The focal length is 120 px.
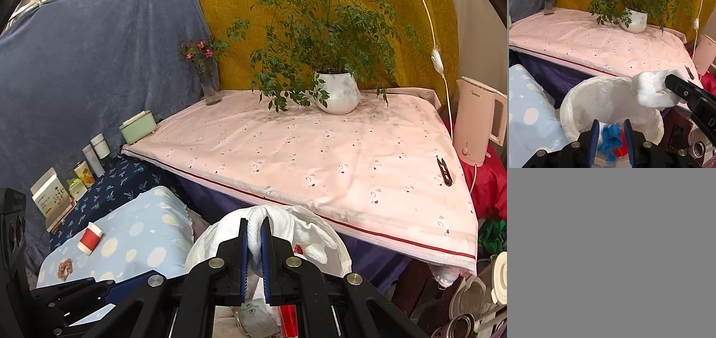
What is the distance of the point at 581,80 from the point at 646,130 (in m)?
0.481

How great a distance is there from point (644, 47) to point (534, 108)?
19.73 inches

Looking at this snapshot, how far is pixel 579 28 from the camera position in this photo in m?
0.565

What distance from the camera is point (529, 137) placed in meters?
0.194

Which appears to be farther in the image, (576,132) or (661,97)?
(576,132)

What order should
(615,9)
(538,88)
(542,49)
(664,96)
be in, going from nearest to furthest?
1. (664,96)
2. (538,88)
3. (542,49)
4. (615,9)

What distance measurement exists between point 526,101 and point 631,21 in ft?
1.973

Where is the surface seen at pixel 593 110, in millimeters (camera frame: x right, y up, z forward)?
(-69, -96, 408)

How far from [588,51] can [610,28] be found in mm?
322

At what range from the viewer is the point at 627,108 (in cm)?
40.9

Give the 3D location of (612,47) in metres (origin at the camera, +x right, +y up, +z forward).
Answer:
(0.002, 0.144, 0.455)

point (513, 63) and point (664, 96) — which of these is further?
point (513, 63)

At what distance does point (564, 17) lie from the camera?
0.709 meters

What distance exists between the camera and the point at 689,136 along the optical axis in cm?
53.7

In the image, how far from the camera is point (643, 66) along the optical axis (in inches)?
15.62

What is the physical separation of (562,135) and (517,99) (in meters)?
0.185

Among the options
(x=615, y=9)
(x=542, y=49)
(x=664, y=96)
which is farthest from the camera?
(x=615, y=9)

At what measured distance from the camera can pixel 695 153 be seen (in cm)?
38.7

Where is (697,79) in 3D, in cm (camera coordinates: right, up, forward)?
(39.3, 3.0, 43.9)

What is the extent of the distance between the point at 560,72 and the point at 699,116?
67.4 cm

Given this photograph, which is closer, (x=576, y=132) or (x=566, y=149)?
(x=566, y=149)

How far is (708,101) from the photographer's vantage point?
0.212ft

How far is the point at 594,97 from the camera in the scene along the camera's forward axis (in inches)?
14.78
